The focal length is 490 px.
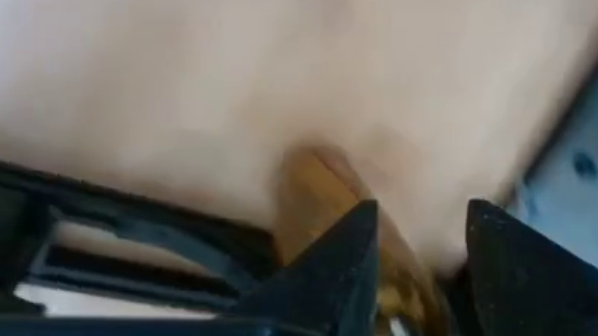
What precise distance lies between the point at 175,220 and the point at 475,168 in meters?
0.239

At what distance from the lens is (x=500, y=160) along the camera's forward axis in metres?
0.398

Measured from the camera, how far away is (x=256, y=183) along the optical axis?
14.74 inches

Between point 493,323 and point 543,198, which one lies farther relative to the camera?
point 543,198

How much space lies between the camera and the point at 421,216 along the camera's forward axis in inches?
16.29

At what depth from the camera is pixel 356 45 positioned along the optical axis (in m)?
0.333

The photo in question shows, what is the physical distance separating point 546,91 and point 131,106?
0.312 metres

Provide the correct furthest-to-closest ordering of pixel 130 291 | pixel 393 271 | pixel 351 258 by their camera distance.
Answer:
pixel 130 291 → pixel 393 271 → pixel 351 258

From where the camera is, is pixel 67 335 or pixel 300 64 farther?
pixel 300 64

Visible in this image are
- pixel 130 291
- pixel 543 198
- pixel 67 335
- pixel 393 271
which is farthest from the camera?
pixel 543 198

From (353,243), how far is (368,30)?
27.1cm

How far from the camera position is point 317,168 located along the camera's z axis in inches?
14.03

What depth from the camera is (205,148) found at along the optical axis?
0.355 metres

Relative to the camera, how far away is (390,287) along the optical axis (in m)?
0.246

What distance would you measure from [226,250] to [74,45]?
16.3cm

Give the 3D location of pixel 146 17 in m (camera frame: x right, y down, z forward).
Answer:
(-0.091, -0.092, 0.308)

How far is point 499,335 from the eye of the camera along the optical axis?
8.2cm

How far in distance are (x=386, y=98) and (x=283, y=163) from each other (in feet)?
0.295

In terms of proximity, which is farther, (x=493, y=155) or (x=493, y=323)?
(x=493, y=155)

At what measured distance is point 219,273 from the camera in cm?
35.5

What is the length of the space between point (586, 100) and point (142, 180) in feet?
1.170

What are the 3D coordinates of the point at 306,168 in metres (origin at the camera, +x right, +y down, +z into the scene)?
(0.007, 0.000, 0.361)

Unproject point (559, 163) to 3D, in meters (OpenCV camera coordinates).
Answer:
(0.231, -0.003, 0.404)
